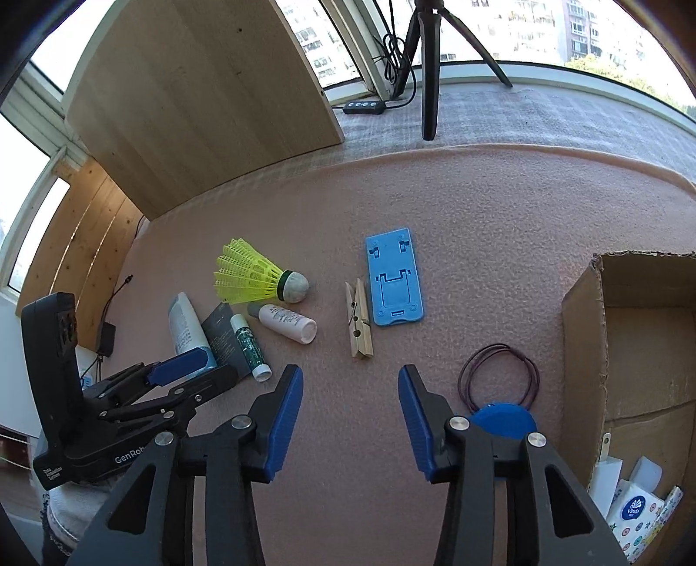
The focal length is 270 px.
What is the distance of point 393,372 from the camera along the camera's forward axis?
18.0cm

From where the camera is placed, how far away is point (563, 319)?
140mm

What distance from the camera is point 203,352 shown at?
213 mm

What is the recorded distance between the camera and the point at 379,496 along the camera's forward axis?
0.149 m

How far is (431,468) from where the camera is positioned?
6.4cm

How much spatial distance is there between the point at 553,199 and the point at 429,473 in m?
0.233

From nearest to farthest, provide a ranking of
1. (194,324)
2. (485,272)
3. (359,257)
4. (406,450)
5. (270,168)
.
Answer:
(406,450), (485,272), (359,257), (194,324), (270,168)

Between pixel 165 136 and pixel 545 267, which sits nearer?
pixel 545 267

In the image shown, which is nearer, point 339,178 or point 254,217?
point 339,178

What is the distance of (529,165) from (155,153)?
568mm

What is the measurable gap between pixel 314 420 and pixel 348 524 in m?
0.088

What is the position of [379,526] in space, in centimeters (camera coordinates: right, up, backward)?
(2.1, -15.6, -13.9)

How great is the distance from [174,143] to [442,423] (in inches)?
20.11

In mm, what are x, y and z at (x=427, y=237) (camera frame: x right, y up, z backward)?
(63, 52, -207)

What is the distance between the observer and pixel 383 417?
17.1 cm

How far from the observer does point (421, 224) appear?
21.3 cm

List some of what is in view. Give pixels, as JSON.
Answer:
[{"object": "box", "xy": [583, 314]}]

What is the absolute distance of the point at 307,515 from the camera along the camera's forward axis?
0.525 ft
